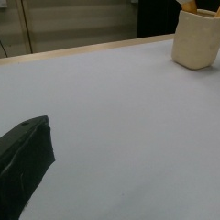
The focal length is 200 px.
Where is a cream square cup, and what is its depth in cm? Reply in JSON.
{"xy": [198, 38], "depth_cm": 39.5}
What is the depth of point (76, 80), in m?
0.356
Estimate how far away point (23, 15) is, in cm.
127.6
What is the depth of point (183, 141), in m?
0.252
